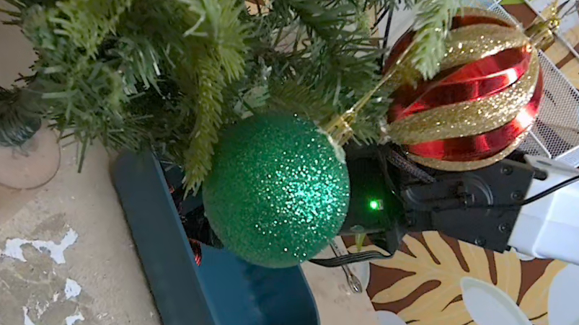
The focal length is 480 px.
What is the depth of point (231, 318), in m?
0.481
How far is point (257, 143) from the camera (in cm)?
17.3
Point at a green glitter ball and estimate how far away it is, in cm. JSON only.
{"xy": [275, 187], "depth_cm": 16.9}
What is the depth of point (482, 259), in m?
0.744
